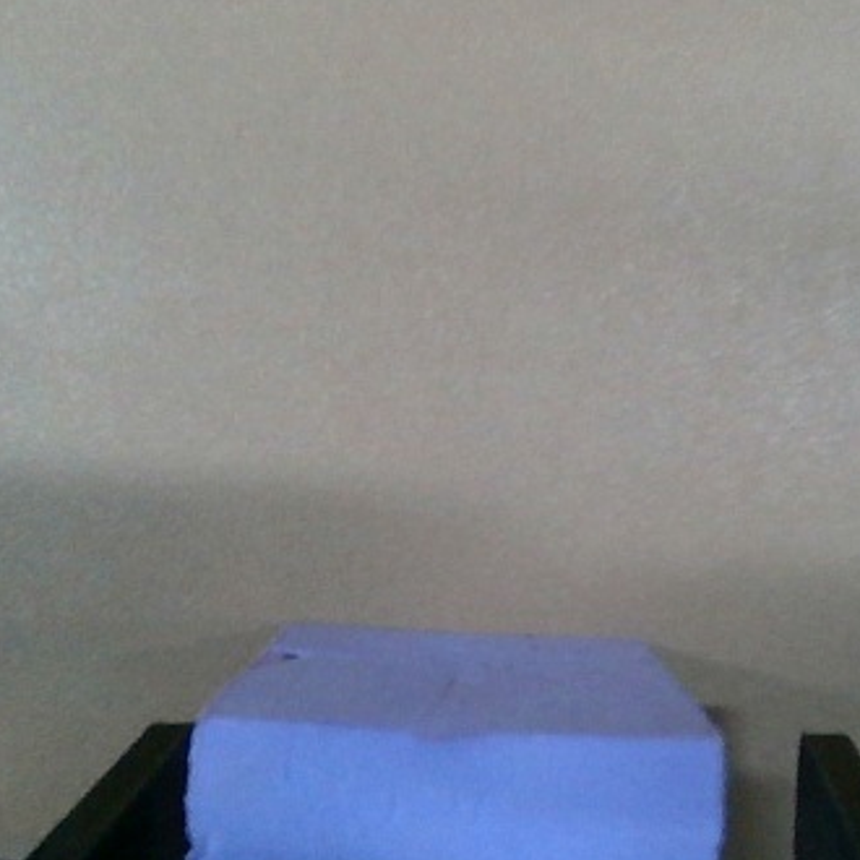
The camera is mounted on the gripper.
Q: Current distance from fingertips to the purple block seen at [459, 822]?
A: 5.6 centimeters
